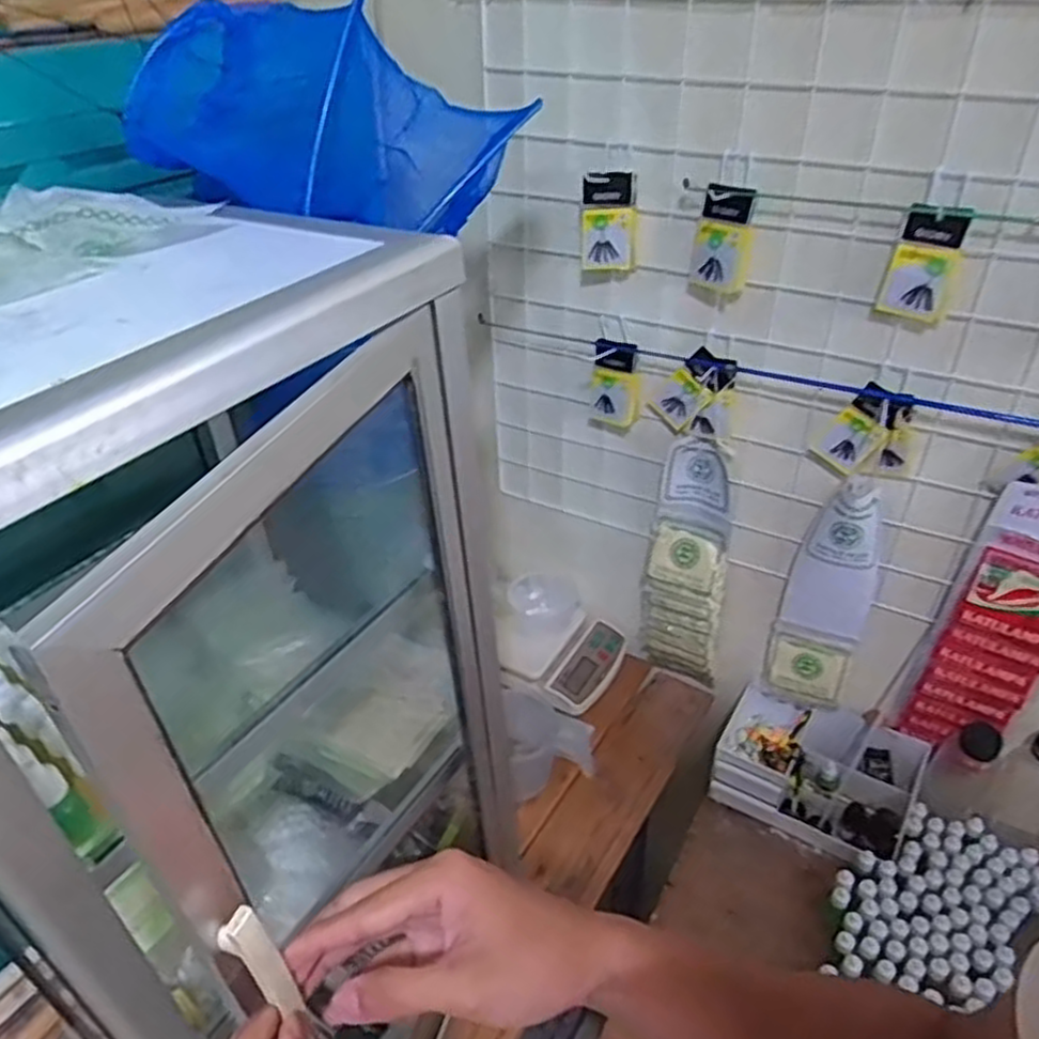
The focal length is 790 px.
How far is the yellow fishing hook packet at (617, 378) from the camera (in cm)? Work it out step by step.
Endpoints: (615, 341), (615, 428)
True size ~ 10.1 cm
Size in pixels = 428 - 341 = 87 px
Depth = focal length * true size / size in pixels = 790 * 10.1 / 87 = 91.7 cm
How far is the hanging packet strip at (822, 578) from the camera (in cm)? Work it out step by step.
Endpoints: (866, 477), (791, 701)
True size ~ 27.6 cm
Size in pixels = sqrt((866 - 791)**2 + (701 - 477)**2) = 236 px
Depth = focal length * true size / size in pixels = 790 * 27.6 / 236 = 92.4 cm
